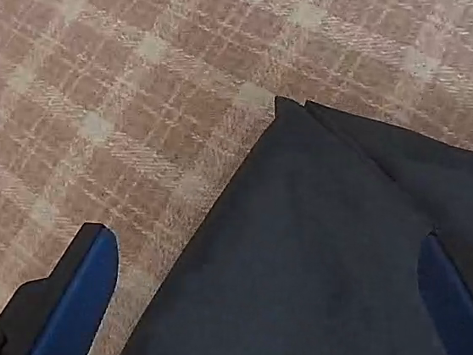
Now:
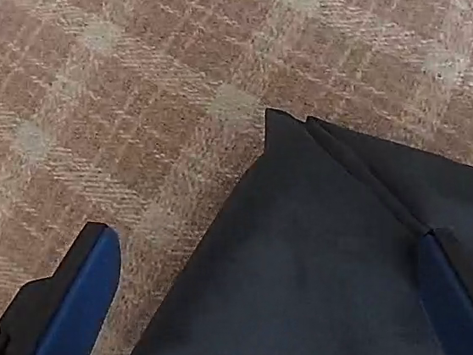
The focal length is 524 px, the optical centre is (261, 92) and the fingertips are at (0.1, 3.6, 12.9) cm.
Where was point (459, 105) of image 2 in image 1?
[431, 96]
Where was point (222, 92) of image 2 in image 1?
[245, 89]
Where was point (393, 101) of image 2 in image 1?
[377, 93]
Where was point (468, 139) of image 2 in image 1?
[439, 123]
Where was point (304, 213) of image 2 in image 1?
[302, 172]
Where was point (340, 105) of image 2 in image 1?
[335, 96]
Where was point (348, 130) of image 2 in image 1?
[340, 112]
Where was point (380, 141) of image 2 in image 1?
[365, 120]
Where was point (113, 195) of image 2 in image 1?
[157, 167]
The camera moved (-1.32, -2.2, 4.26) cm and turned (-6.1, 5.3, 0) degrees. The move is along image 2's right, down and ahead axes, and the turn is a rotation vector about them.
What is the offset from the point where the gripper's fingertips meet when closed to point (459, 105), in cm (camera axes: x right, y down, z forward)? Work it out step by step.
Match in image 1: (431, 96)
Lens distortion: large, but it mostly cancels out here
With the camera's turn undone = (431, 96) rotated by (6.1, -5.3, 0) degrees = (379, 41)
Disparity in x = 379 - 459 = -80 px
Pixels from centre = 379 - 261 = 118 px
Depth = (focal length * move right - pixels from centre * move ahead) / disparity = (524 * (-1.32) - 118 * 4.26) / (-80) = (-691.68 - 502.68) / (-80) = -1194.36 / (-80) = 14.9 cm
Right of the camera: about 5.9 cm
Down from the camera: about 0.4 cm
From the fingertips = (right, down, depth) - fingertips = (5.9, 0.4, 14.9) - (0.1, 3.6, 12.9) = (5.8, -3.2, 2.0) cm
Would closing now pinch that exact spot? no
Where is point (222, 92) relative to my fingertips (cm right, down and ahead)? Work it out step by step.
Match in image 1: (245, 89)
Lens distortion: small
With the camera's turn undone = (245, 89) rotated by (6.1, -5.3, 0) degrees = (196, 33)
Disparity in y = 33 - 92 = -59 px
Pixels from centre = 33 - 92 = -59 px
Depth = (focal length * move down - pixels from centre * move ahead) / disparity = (524 * (-2.2) - (-59) * 4.26) / (-59) = (-1152.8 - (-251.34)) / (-59) = -901.46 / (-59) = 15.3 cm
Right of the camera = (x - centre x) * depth / focal length = (222 - 261) * 15.3 / 524 = -1.1 cm
Down from the camera = (y - centre y) * depth / focal length = (92 - 92) * 15.3 / 524 = 0.0 cm
From the fingertips = (right, down, depth) - fingertips = (-1.1, 0.0, 15.3) - (0.1, 3.6, 12.9) = (-1.2, -3.6, 2.4) cm
Would closing now pinch that exact spot? no
